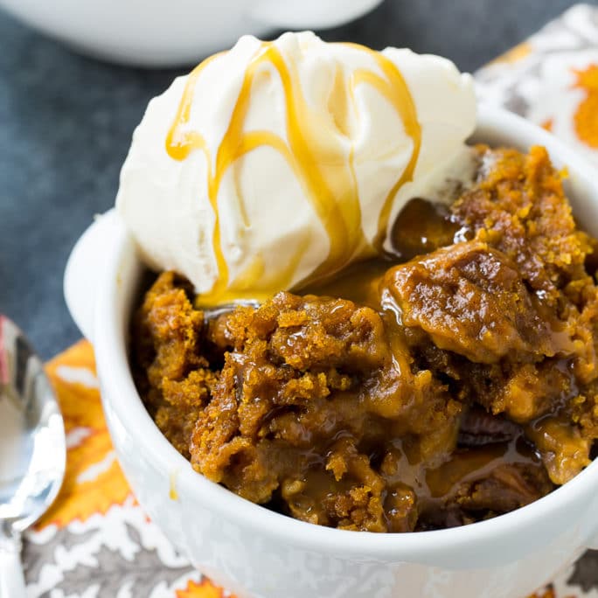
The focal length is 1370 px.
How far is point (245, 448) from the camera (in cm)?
21.6
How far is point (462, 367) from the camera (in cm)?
22.9
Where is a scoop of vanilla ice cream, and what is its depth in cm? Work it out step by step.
Pixel: (287, 161)
Opposite edges: (127, 224), (470, 87)
Apparent span = √((470 − 127)² + (224 − 87)²) = 369 px
Physical span ≈ 6.5 cm
Distance = focal length × physical span / apparent span = 1370 × 6.5 / 369 = 24.1 cm
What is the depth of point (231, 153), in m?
0.24
